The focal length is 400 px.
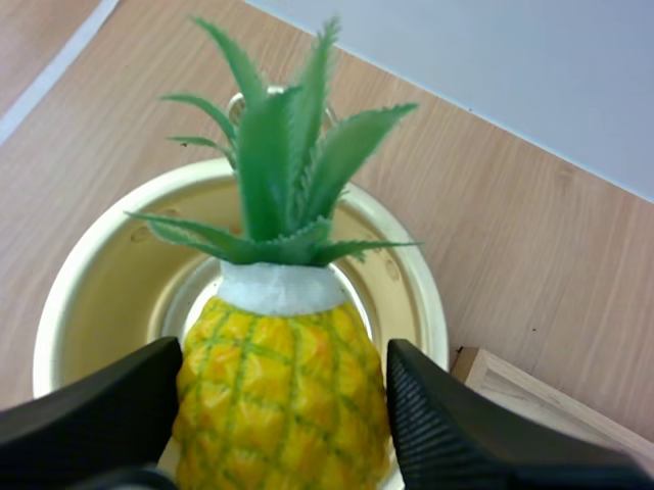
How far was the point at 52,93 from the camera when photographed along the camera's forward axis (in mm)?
259

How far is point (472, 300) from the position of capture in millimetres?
241

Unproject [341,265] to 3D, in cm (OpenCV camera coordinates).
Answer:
(0.7, 1.0, 23.1)

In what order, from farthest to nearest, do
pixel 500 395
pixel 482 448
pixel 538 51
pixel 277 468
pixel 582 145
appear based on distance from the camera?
1. pixel 538 51
2. pixel 582 145
3. pixel 500 395
4. pixel 277 468
5. pixel 482 448

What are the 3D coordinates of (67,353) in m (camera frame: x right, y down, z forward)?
(-0.105, 0.042, 0.158)

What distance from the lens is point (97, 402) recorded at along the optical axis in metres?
0.078

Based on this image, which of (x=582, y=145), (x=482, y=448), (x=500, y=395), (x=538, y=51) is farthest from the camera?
(x=538, y=51)

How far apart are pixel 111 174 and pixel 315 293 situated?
0.206 meters

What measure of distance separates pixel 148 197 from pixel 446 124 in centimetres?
19.7

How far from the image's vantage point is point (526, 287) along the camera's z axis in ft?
0.804

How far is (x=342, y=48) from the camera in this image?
0.912 ft

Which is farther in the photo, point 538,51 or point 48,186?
point 538,51

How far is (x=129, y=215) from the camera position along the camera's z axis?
0.169m

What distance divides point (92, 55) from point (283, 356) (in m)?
0.280

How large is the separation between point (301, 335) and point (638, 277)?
25.5 cm

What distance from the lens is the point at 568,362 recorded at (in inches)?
9.24

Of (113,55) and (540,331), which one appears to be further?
(113,55)

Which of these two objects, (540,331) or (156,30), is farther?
(156,30)

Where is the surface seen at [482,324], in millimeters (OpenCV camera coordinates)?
(92, 45, 238)

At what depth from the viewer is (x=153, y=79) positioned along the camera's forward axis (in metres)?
0.266

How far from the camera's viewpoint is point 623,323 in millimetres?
243

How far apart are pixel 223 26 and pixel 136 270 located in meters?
0.191

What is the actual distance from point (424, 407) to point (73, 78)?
301 mm
